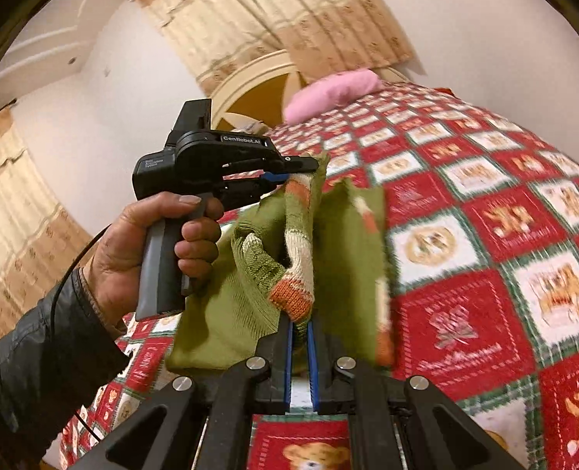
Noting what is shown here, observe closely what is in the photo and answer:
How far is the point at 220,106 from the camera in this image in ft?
5.304

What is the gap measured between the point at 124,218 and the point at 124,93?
2498 millimetres

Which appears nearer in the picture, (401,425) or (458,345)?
(401,425)

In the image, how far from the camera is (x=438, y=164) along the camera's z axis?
27.6 centimetres

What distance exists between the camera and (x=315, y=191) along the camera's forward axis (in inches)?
9.33

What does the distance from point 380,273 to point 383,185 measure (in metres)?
0.184

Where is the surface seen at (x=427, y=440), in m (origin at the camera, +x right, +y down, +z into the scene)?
(0.035, 0.052, 0.036)

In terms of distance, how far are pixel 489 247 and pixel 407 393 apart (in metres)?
0.166

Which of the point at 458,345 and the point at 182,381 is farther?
the point at 458,345

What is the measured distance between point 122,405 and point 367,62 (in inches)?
72.32

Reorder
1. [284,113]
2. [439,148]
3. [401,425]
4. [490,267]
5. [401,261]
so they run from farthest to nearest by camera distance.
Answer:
[284,113]
[439,148]
[401,261]
[490,267]
[401,425]

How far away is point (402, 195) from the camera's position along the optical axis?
269 millimetres

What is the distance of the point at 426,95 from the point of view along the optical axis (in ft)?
2.054

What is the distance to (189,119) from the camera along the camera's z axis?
20.3 cm

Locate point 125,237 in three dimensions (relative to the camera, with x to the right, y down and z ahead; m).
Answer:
(-0.137, -0.001, 0.164)

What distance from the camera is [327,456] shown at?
91mm

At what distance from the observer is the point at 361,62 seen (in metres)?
1.210

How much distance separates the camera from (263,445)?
0.372 ft

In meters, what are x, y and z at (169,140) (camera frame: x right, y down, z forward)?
(-0.110, -0.089, 0.188)

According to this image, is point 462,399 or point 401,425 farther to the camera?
point 462,399

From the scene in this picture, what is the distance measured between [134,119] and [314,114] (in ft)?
6.089

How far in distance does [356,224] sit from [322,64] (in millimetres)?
1570

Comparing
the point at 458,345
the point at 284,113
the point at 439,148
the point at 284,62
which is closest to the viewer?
the point at 458,345
